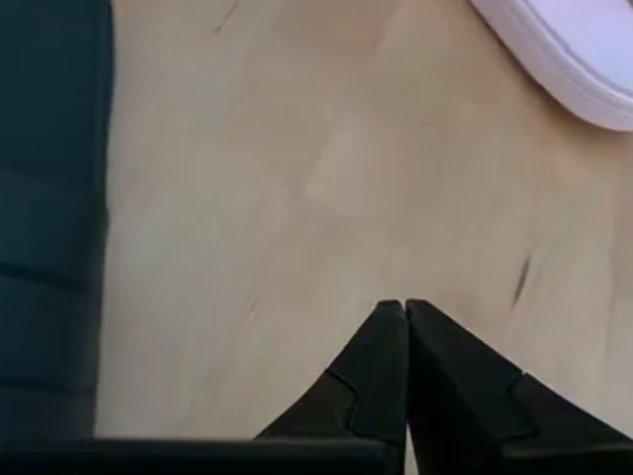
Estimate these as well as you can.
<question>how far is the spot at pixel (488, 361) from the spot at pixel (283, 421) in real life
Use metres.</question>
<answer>about 0.031 meters</answer>
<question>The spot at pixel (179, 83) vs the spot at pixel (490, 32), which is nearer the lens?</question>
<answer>the spot at pixel (179, 83)</answer>
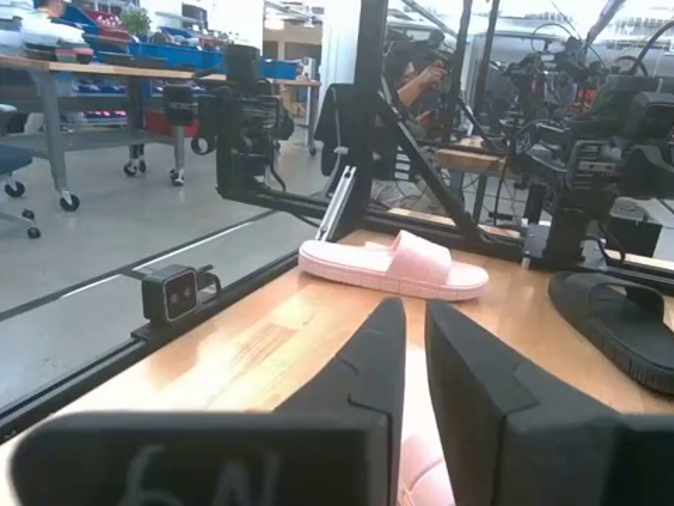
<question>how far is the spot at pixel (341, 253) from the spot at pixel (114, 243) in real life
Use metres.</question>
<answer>about 2.360 meters</answer>
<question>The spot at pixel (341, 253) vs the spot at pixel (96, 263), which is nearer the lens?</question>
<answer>the spot at pixel (341, 253)</answer>
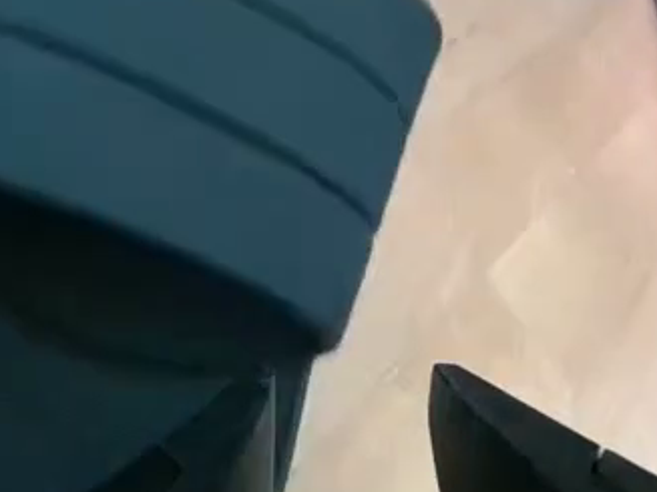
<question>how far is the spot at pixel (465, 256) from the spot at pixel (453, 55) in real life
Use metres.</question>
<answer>about 0.077 meters</answer>
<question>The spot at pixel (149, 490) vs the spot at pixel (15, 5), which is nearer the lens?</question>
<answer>the spot at pixel (149, 490)</answer>
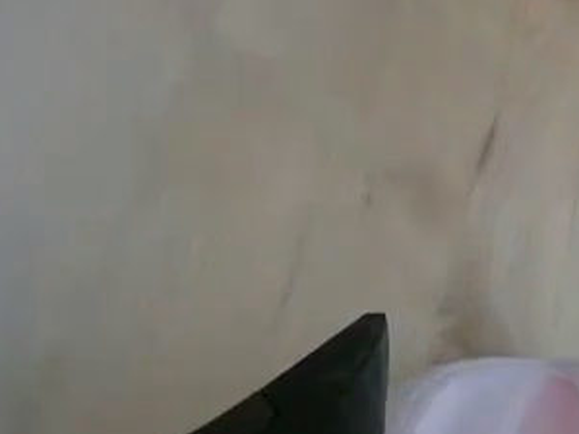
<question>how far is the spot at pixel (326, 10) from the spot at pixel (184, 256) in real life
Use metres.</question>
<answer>about 0.089 meters</answer>
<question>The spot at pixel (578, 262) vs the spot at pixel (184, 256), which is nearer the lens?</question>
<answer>the spot at pixel (184, 256)</answer>
